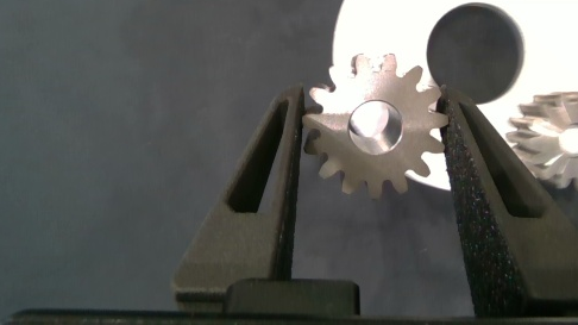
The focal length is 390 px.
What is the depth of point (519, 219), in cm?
7.6
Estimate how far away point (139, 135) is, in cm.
20.8
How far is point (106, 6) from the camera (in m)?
0.207
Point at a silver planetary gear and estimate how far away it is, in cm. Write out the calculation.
Location: (363, 150)
Edge pixels: (306, 126), (441, 126)
Size in pixels = 441 - 306 = 135 px
Actual size ≈ 3.8 cm
Depth = focal length × actual size / size in pixels = 390 × 3.8 / 135 = 11.0 cm
